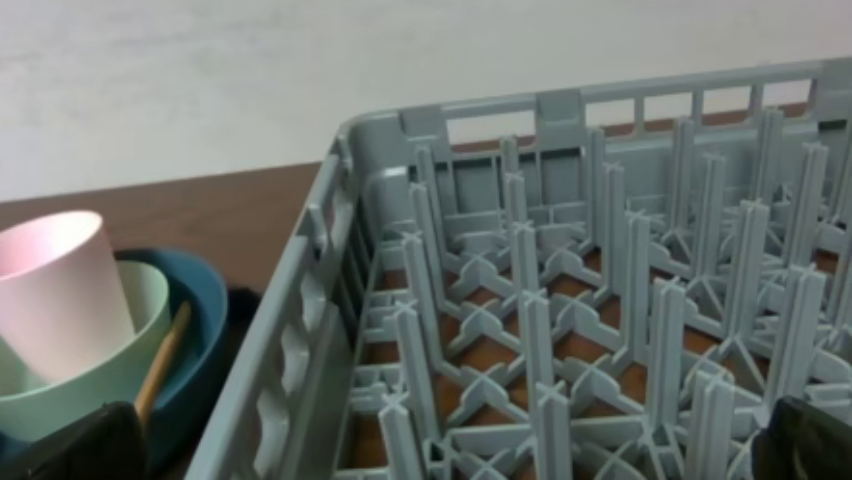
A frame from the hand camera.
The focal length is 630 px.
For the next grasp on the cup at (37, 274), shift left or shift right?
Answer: The answer is left.
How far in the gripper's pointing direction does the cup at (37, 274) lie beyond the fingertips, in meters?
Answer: Around 0.200m forward.
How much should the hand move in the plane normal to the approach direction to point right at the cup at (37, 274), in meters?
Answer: It's 0.204m left and 0.080m down in the gripper's frame.
